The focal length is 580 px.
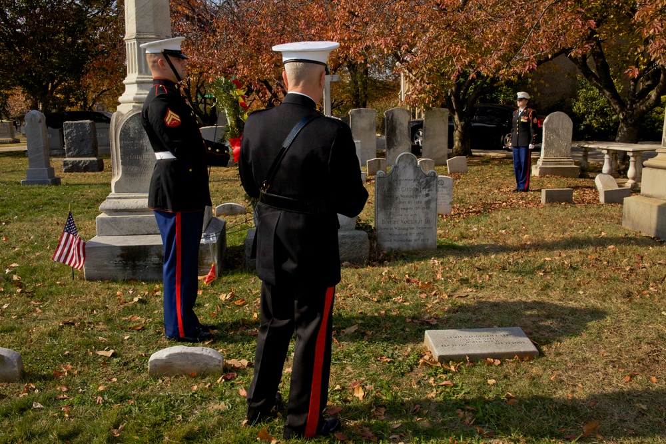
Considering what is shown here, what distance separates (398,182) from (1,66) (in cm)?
2166

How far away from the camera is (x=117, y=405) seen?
3738 mm

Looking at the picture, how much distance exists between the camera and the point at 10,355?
155 inches

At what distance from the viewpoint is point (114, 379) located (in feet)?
13.5

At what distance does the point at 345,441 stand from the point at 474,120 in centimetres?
2074

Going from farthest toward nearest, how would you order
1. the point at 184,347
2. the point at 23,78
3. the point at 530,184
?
1. the point at 23,78
2. the point at 530,184
3. the point at 184,347

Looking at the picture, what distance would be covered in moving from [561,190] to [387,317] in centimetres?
628

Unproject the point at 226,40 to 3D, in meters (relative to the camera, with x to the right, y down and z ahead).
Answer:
(-2.95, -5.03, 16.08)

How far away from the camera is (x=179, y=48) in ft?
15.4

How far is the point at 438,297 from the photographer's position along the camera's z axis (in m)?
5.68

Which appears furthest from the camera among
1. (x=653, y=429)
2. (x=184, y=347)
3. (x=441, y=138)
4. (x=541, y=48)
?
(x=441, y=138)

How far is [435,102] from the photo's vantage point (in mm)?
17156

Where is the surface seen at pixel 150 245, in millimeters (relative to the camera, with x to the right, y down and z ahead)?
(-1916, 245, 6090)

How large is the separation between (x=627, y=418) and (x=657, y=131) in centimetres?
2426

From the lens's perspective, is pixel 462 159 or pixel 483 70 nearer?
pixel 483 70

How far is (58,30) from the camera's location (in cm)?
2378

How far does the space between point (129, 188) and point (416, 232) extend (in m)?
3.50

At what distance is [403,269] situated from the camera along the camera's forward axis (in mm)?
6570

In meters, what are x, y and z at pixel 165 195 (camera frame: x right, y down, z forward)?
(-1.32, -0.21, 4.56)

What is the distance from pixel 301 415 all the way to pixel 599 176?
9182 millimetres

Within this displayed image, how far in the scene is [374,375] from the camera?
13.6 ft

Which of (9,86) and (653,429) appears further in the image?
(9,86)

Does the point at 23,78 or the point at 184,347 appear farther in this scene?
the point at 23,78
